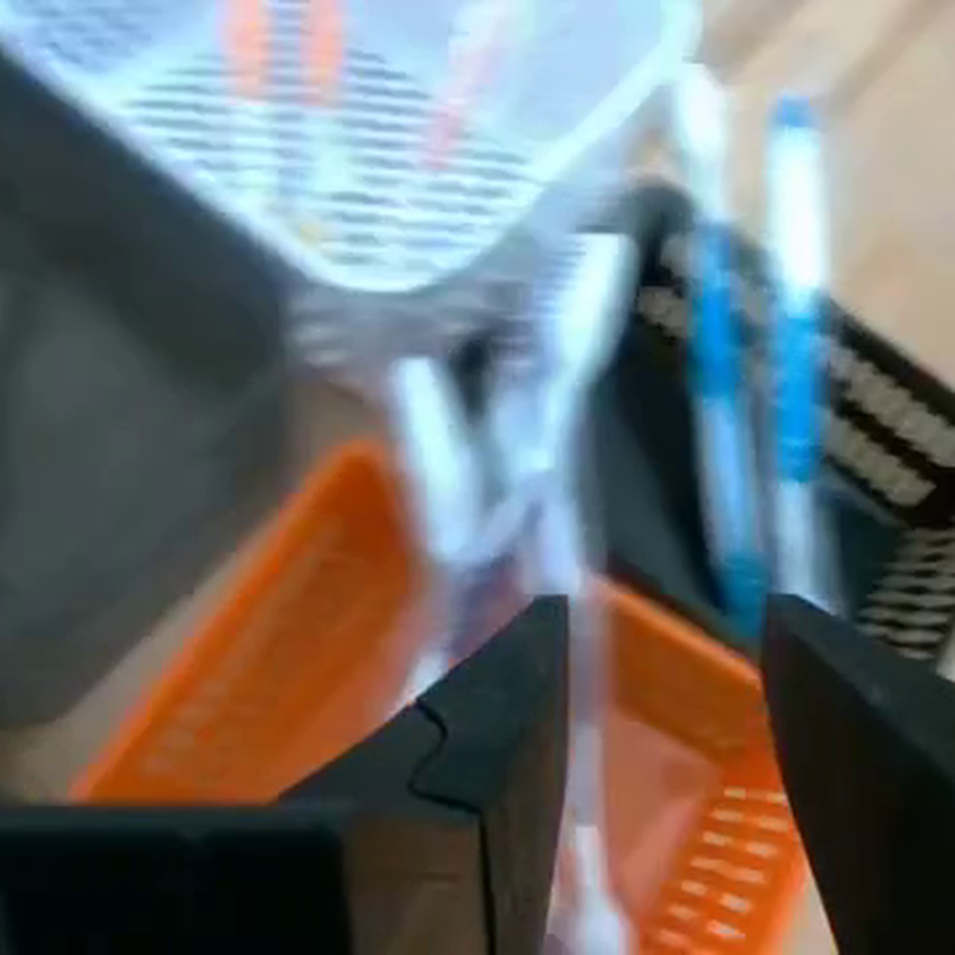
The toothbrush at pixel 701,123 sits 0.208 metres from the gripper's fingertips.
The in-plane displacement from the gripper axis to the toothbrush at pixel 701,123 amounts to 0.027 metres right and 0.067 metres up.
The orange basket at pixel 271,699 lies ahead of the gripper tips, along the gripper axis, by 0.105 metres.
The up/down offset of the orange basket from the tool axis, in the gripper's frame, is 0.085 metres down.
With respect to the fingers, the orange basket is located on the left.
